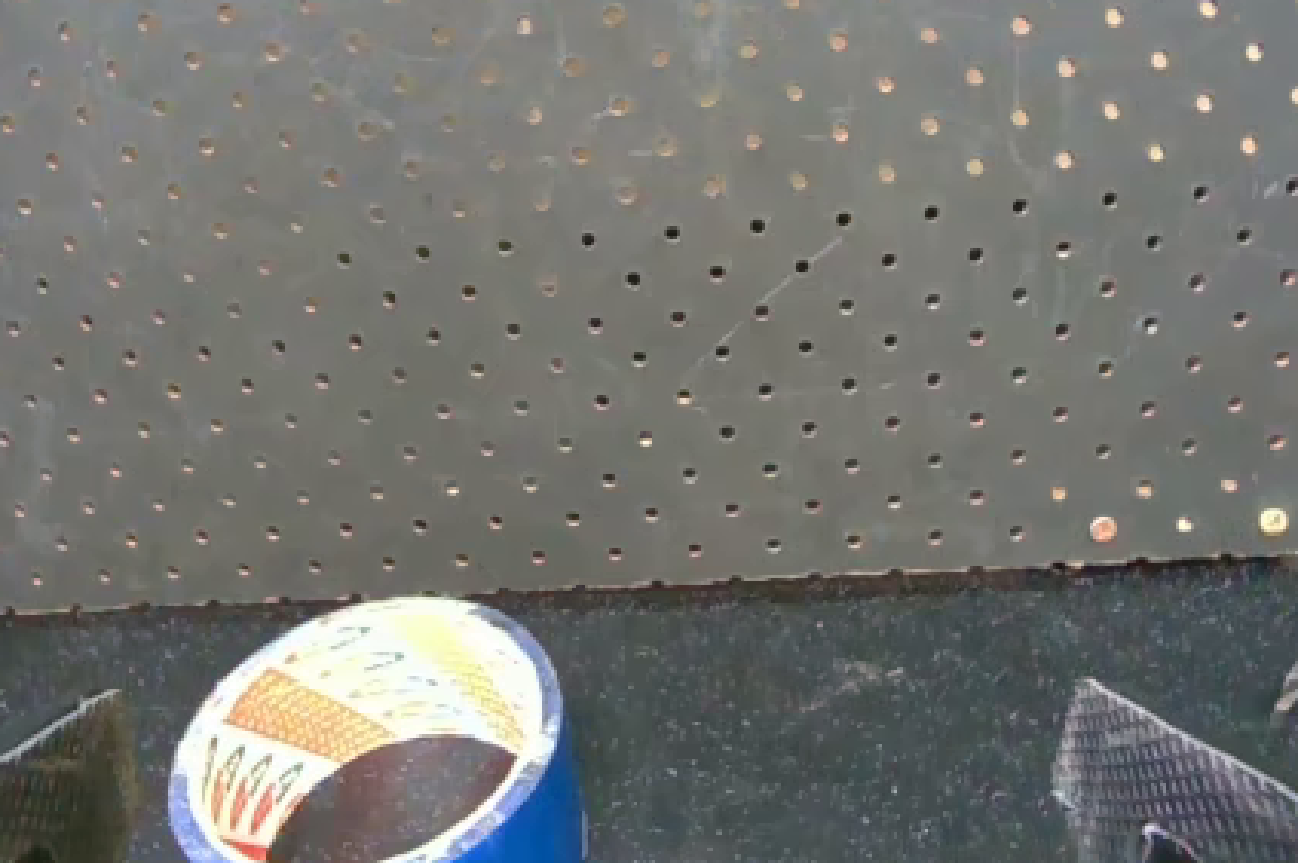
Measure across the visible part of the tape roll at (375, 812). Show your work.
Actual size ~ 9.0 cm
Edge pixels: (176, 765), (570, 765)
Size in pixels = 570 - 176 = 394 px
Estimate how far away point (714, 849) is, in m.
0.252
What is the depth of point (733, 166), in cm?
29.8
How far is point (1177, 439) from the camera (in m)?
0.306
